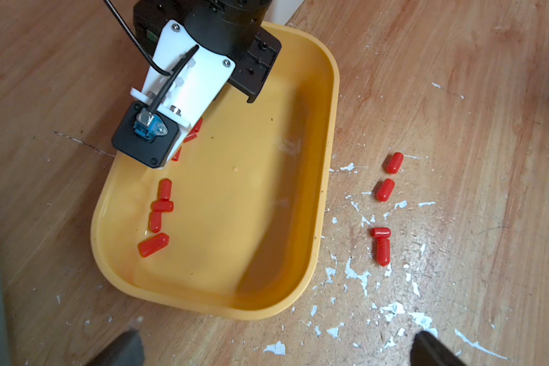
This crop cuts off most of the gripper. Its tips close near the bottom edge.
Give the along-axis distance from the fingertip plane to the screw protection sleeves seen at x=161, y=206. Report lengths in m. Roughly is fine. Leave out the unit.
0.17
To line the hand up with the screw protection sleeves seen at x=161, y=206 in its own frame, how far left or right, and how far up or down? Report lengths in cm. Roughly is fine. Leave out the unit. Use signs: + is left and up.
+10, -5
